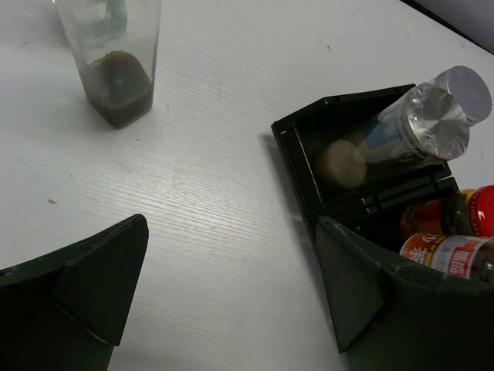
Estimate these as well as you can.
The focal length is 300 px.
Query: How deep is the jar near (465, 212) relative to the fingertips, in the gripper's pointing direction?
Result: ~7.8 cm
Query: Must the jaws be moved left so they line up with the jar near (465, 212)? Write 1 for yes and 0 for no.
Result: 0
